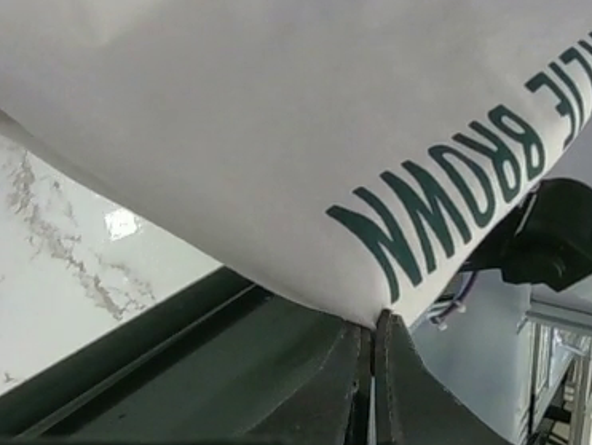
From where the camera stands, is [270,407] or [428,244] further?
[270,407]

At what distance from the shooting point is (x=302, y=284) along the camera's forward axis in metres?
0.148

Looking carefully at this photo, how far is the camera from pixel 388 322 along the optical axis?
12.4cm

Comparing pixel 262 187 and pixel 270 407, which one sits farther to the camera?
pixel 270 407

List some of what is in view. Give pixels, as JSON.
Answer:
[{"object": "cream cloth", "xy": [227, 64]}]

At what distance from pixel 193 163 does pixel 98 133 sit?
29mm

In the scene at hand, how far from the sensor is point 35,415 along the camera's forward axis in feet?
0.935

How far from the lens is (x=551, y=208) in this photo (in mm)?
492

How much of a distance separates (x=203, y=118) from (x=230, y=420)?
10.02 inches

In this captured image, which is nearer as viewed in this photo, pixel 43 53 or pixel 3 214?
pixel 43 53

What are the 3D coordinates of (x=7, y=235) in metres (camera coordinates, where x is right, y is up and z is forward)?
(-0.112, -0.005, 0.260)

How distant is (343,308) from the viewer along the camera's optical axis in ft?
0.459

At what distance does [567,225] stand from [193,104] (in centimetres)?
38.8

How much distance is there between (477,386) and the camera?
77.7cm

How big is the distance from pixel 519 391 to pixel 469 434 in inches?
38.77

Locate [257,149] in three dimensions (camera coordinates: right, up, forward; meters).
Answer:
(-0.010, 0.019, 0.171)

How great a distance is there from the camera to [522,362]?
3.107 ft

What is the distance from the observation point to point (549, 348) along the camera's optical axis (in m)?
1.056
